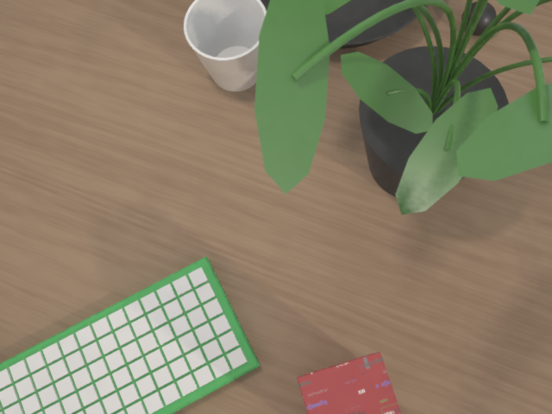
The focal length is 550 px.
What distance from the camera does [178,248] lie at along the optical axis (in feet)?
2.03

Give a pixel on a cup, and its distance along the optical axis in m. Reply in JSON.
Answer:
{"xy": [226, 39], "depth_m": 0.671}

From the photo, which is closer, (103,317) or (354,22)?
(103,317)

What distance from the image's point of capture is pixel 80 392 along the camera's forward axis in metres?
0.56

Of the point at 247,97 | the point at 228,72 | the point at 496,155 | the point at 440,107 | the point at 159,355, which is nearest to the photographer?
the point at 496,155

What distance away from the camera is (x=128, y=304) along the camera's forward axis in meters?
0.59

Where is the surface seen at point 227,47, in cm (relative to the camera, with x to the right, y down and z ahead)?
(-6.1, -19.8, 68.4)

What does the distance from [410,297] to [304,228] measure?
137 mm

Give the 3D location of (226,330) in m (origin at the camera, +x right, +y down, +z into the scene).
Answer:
(-0.052, 0.130, 0.575)

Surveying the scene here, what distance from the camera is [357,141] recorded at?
2.108ft

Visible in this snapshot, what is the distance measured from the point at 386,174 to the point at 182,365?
0.28m

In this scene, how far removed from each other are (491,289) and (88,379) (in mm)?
433

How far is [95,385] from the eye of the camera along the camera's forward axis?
0.57 metres

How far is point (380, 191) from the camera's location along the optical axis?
624mm

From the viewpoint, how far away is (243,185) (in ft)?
2.09

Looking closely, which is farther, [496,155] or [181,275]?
[181,275]

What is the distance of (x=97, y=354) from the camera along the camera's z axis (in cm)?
57.4

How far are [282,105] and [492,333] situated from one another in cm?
44.2
